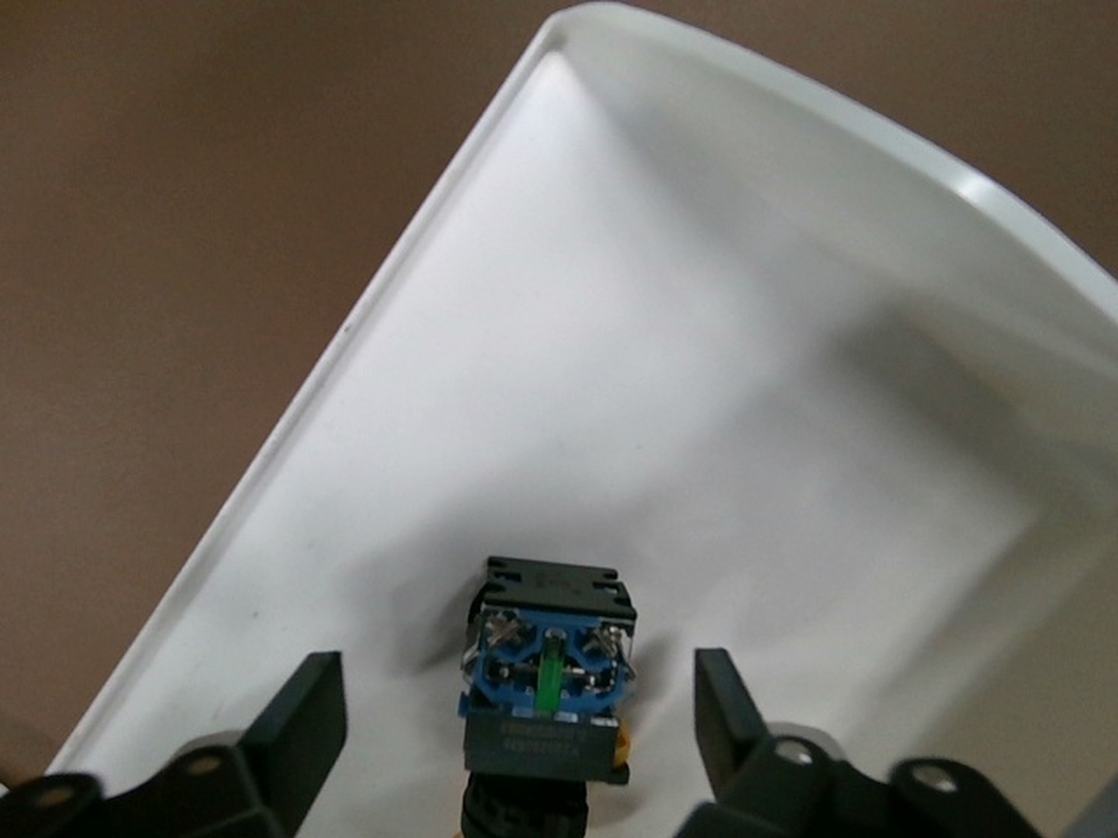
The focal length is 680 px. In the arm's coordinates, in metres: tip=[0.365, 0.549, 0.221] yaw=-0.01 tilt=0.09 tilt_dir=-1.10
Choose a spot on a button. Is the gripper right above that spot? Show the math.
Button: pixel (545, 674)
Spot straight below the gripper: (518, 667)
Offset right in the picture ~ 0.006 m
Offset up in the picture ~ 0.011 m
Picture right, in the arm's axes = (cos(yaw), sin(yaw)) = (cos(-0.01), sin(-0.01)) = (1.000, -0.010)
Picture up, in the arm's axes = (-sin(yaw), cos(yaw)) = (0.010, 1.000)
Move = offset right * picture right + offset up * picture up = 0.006 * (1.000, -0.010) + 0.011 * (0.010, 1.000) = (0.006, 0.011) m
New position = tip + move = (0.365, 0.549) + (0.006, 0.011) = (0.371, 0.560) m
Distance to move = sqrt(0.006**2 + 0.011**2) = 0.013 m
Lined up (within 0.02 m)? 0.013 < 0.02, so yes
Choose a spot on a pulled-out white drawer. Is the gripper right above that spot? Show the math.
Pulled-out white drawer: pixel (524, 350)
Spot straight below the gripper: (518, 667)
Offset right in the picture ~ 0.003 m
Offset up in the picture ~ 0.076 m
Picture right, in the arm's axes = (cos(yaw), sin(yaw)) = (cos(-0.01), sin(-0.01)) = (1.000, -0.010)
Picture up, in the arm's axes = (-sin(yaw), cos(yaw)) = (0.010, 1.000)
Move = offset right * picture right + offset up * picture up = 0.003 * (1.000, -0.010) + 0.076 * (0.010, 1.000) = (0.004, 0.076) m
New position = tip + move = (0.365, 0.549) + (0.004, 0.076) = (0.369, 0.625) m
Distance to move = sqrt(0.004**2 + 0.076**2) = 0.076 m
Lined up (within 0.02 m)? 0.076 >= 0.02, so no
